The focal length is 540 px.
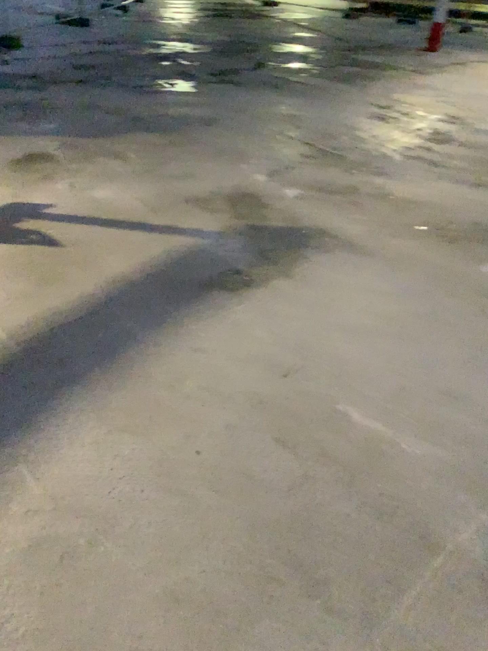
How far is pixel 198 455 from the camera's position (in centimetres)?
174

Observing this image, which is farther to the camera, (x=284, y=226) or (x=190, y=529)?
(x=284, y=226)

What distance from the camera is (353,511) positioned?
5.22 feet

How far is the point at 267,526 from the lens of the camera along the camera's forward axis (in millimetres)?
1536

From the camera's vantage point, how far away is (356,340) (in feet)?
7.61

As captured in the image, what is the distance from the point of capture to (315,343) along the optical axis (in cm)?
228

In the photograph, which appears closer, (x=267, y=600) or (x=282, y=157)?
(x=267, y=600)

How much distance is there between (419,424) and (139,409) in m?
0.99

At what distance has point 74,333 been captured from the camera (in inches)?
88.3

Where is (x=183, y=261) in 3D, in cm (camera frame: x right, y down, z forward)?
(-31, -30, 281)

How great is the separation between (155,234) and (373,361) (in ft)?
4.91

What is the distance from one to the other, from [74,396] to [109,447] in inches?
11.4

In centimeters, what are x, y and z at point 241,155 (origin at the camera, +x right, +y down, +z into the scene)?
(-1, -133, 439)

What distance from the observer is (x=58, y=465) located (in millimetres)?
1680

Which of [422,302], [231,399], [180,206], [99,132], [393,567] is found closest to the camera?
[393,567]

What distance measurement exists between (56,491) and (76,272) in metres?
1.32

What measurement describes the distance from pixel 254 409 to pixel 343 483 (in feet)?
1.36

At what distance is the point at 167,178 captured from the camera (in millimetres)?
3822

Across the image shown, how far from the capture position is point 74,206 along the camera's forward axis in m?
3.31

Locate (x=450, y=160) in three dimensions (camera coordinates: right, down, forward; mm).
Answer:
(1768, -1352, 4586)

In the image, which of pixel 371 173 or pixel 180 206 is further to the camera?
pixel 371 173

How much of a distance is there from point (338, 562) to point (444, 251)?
220 cm

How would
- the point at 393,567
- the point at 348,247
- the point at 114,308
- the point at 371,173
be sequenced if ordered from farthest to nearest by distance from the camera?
1. the point at 371,173
2. the point at 348,247
3. the point at 114,308
4. the point at 393,567
